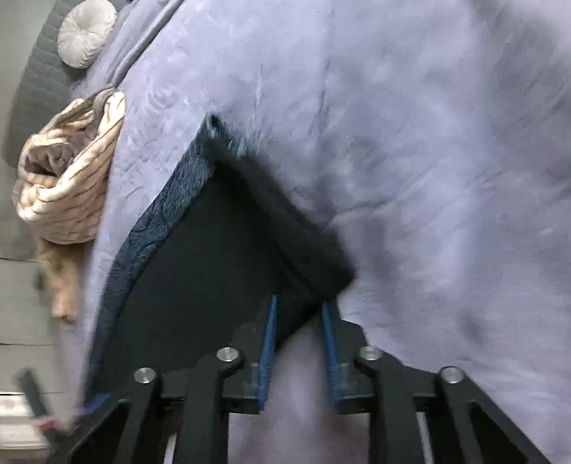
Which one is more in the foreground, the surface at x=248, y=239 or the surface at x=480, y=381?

surface at x=480, y=381

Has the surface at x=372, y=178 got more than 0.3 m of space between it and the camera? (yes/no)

no

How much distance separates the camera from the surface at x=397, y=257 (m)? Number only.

0.109

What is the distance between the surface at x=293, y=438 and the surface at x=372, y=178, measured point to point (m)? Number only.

0.147

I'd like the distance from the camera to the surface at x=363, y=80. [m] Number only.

0.122

